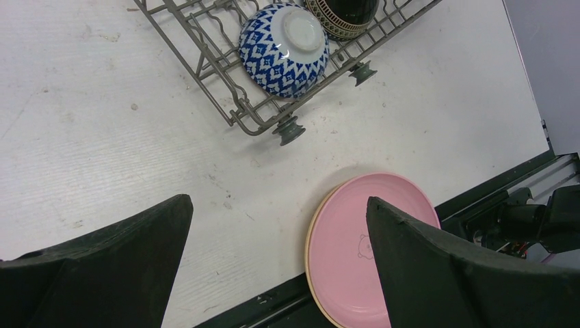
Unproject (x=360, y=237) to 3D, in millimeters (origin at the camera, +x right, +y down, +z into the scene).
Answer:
(94, 91, 386)

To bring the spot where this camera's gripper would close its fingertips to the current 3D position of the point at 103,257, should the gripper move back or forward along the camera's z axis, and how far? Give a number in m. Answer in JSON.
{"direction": "back", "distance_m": 0.070}

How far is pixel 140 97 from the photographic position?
31.3cm

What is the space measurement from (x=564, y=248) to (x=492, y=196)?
0.127 m

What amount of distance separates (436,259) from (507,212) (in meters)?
0.536

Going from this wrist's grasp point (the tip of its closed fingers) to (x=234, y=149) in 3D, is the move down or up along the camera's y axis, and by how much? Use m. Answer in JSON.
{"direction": "up", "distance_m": 0.039}

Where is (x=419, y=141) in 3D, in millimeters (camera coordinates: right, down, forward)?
(208, -41, 468)

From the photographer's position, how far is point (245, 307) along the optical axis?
0.331 metres

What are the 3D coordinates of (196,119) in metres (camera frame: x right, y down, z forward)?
(-0.104, -0.055, 0.334)

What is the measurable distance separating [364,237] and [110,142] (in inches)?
12.49

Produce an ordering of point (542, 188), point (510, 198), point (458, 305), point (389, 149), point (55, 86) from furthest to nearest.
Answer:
point (542, 188), point (510, 198), point (389, 149), point (55, 86), point (458, 305)

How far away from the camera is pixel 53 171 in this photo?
0.275 m

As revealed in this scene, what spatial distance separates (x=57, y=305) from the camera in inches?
2.51

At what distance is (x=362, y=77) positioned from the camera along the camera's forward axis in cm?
33.0

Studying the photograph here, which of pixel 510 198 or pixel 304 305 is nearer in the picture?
pixel 304 305

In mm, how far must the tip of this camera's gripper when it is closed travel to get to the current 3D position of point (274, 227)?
213

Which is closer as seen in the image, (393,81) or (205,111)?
(205,111)

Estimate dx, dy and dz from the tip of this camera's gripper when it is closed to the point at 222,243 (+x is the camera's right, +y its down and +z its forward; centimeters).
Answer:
(-6.8, 6.8, 17.9)

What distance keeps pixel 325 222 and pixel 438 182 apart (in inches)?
8.95

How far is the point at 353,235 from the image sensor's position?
15.03 inches

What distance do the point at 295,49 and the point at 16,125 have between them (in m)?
0.279

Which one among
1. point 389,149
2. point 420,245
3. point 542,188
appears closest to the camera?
point 420,245

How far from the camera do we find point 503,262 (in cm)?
6.7

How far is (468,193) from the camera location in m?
0.499

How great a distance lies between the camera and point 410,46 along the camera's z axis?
487mm

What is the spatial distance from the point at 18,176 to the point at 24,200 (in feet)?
0.073

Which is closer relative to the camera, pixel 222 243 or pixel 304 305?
pixel 222 243
